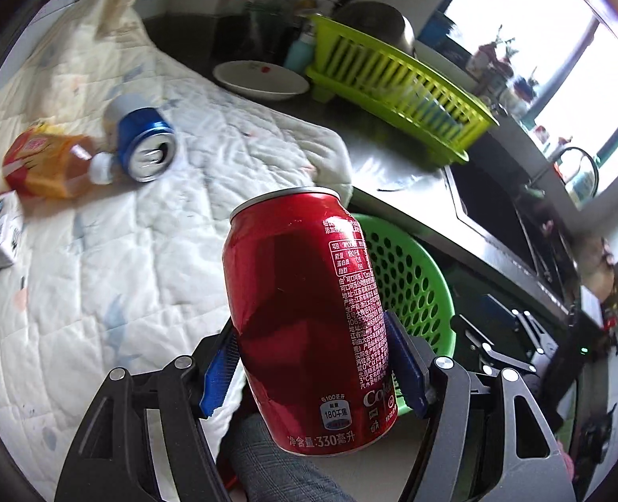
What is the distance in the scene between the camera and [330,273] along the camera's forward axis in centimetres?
8.5

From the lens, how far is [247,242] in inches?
3.55

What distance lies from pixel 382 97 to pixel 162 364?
1.700ft

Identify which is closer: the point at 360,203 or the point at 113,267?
the point at 113,267

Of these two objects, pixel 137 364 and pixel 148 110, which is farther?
pixel 148 110

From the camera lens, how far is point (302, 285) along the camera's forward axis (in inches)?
3.26

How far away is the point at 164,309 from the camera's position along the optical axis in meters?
0.16

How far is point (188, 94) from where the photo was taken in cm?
29.1

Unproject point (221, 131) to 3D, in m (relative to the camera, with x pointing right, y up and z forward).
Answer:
(-0.115, 0.155, 0.278)

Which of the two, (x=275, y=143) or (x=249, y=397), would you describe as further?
(x=249, y=397)

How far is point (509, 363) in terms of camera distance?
0.468 ft

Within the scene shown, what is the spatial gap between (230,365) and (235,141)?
10.57 inches

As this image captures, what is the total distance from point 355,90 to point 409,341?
18.05 inches

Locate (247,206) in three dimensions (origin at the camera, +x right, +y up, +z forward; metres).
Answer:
(-0.025, 0.018, 0.097)

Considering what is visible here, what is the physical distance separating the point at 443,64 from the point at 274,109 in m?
0.57

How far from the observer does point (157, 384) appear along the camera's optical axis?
61 millimetres

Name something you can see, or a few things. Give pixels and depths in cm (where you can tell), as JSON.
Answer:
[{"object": "white quilt", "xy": [114, 272], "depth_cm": 15.7}, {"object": "blue can", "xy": [146, 143], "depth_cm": 17.0}, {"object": "red cola can", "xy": [309, 312], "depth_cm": 8.1}, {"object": "tea bottle", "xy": [47, 169]}, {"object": "green mesh basket", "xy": [408, 272]}, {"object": "milk carton", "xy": [5, 237]}]

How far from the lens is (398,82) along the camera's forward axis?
356 mm
